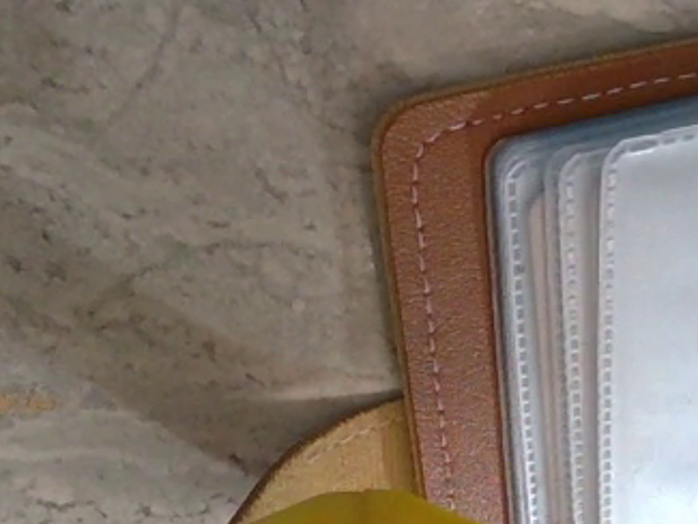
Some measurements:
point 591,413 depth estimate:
10.7 cm
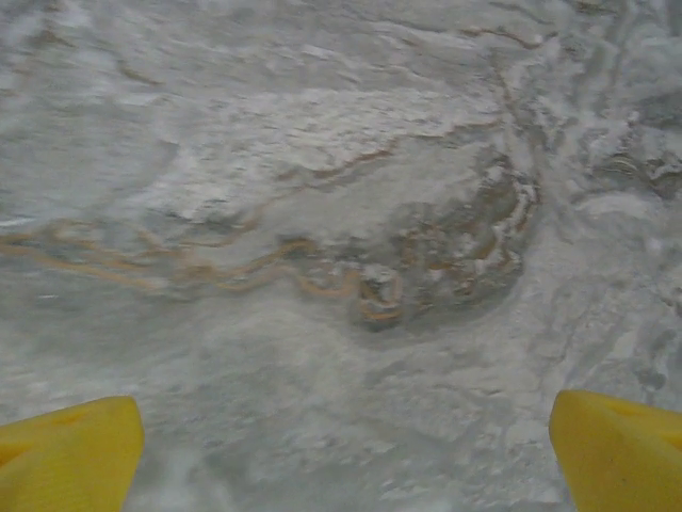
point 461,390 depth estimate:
15.0 cm
